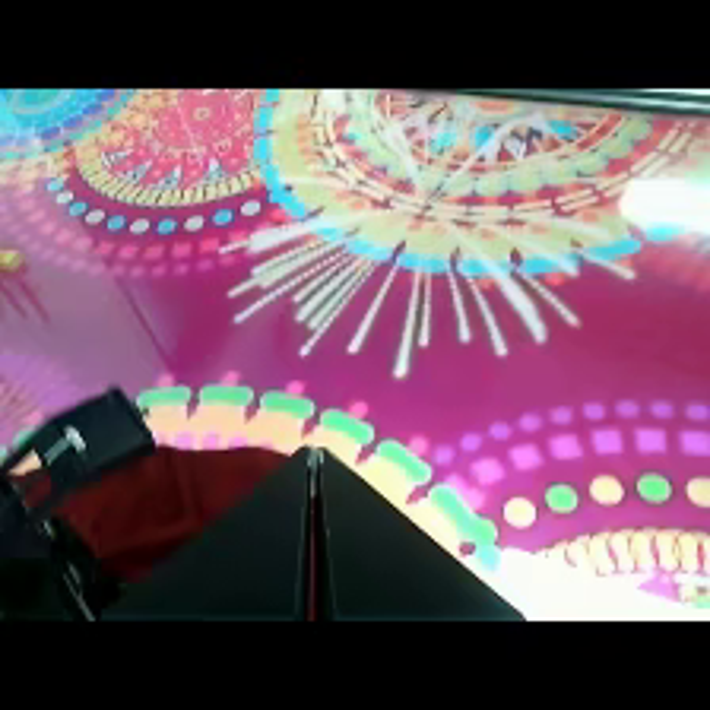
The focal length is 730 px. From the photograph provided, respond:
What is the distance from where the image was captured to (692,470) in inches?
20.21

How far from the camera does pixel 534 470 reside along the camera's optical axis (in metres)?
0.549

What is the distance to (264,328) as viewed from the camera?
71.2 centimetres

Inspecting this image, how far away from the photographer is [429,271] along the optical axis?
68.9 cm

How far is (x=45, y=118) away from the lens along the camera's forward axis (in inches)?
40.74

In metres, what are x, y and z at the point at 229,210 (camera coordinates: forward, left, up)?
(0.823, 0.088, 0.209)

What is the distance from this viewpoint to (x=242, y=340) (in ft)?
2.334

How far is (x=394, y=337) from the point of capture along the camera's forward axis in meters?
0.656

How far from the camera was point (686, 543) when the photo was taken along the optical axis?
493 mm

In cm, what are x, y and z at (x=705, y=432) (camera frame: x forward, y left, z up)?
(53.0, -28.9, -2.8)

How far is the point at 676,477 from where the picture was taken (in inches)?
20.30
